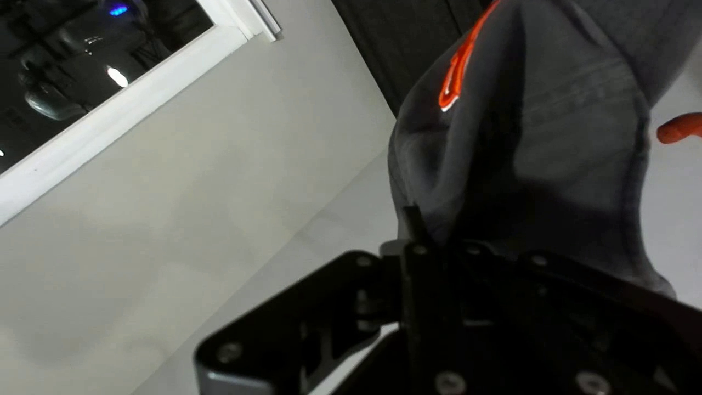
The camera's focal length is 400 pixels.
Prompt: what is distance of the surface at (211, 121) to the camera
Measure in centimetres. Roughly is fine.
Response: 119

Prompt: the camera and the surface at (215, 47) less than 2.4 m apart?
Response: Yes.

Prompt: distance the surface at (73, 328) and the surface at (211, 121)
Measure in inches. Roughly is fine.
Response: 27

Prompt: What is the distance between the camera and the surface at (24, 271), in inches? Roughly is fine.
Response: 41

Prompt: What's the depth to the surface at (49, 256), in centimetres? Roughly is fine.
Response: 105

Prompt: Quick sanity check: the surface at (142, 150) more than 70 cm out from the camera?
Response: Yes.

